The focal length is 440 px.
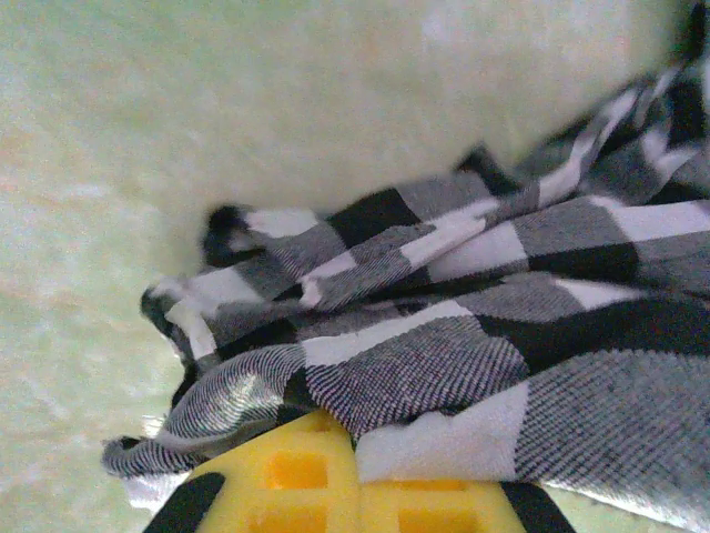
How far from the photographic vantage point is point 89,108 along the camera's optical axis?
0.227 metres

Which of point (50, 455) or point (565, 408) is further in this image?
point (50, 455)

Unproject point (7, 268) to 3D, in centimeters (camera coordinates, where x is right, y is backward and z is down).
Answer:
(-18.2, -22.6, 0.1)

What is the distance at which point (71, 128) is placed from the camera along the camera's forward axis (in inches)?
8.90

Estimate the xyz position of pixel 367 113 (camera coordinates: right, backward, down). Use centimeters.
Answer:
(0.7, -25.2, -8.8)

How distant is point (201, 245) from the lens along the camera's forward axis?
241 mm

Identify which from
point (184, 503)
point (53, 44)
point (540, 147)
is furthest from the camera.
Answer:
point (540, 147)

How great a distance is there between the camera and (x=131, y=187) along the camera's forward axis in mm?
233

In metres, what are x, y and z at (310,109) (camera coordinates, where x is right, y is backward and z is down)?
(-0.025, -0.247, -0.089)

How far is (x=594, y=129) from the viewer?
26.4cm

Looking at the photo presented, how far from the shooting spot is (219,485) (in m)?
0.060

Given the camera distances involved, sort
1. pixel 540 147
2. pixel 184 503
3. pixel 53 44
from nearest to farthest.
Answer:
pixel 184 503 < pixel 53 44 < pixel 540 147

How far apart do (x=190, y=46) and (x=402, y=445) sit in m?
0.240

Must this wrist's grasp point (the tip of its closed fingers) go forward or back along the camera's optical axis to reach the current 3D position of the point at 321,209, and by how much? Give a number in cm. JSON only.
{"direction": "forward", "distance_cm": 15.6}

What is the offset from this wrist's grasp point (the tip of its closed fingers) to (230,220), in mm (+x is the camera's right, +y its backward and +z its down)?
(-70, -145, -55)

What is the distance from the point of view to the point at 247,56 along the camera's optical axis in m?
0.239

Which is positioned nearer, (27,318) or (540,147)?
(27,318)

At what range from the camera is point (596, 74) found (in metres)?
0.275

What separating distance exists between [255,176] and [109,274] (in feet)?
0.313

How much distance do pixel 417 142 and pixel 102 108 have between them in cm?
17.3

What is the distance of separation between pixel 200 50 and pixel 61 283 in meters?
0.146

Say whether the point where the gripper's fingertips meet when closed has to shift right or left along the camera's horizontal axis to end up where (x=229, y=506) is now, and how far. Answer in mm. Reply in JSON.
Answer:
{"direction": "left", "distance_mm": 17}

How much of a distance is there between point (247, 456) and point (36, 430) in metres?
0.235

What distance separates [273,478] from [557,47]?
297mm

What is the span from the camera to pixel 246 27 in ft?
0.778

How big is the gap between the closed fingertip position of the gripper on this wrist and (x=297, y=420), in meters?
0.018

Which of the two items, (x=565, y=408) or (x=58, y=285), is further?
(x=58, y=285)
